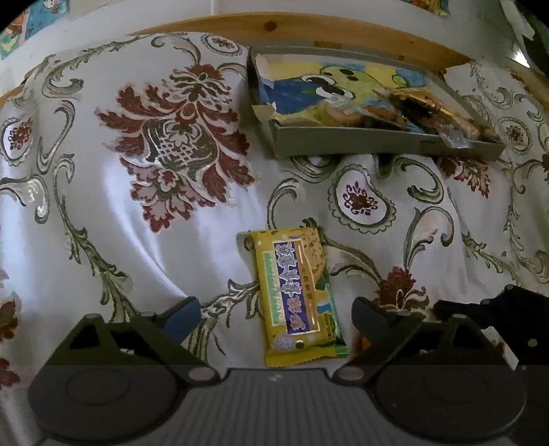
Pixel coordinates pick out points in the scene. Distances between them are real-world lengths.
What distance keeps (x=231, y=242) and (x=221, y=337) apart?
7.5 cm

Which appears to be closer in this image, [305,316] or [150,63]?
[305,316]

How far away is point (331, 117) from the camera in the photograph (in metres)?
0.244

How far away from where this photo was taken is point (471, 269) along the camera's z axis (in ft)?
0.695

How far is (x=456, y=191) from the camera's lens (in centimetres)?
24.2

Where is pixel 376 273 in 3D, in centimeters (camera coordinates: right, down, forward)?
(7.9, 2.8, 19.1)

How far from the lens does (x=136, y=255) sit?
0.480ft

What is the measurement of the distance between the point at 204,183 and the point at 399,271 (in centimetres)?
17.8

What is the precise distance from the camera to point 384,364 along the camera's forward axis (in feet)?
0.204

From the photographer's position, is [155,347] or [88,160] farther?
[88,160]

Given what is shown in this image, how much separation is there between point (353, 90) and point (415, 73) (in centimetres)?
20.1

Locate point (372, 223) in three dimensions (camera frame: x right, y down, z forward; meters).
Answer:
(0.082, -0.013, 0.208)

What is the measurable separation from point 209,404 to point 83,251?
0.497ft

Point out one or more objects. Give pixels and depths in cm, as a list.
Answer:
- flat grey box (377, 142): 23.2 cm
- yellow snack bar (298, 294): 18.0 cm
- flowery cloth (102, 205): 14.5 cm

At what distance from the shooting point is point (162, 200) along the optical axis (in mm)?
182

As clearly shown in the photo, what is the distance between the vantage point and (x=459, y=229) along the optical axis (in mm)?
205

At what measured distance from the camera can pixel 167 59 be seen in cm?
21.5

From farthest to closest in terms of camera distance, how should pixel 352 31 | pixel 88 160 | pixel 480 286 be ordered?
pixel 352 31 > pixel 480 286 > pixel 88 160
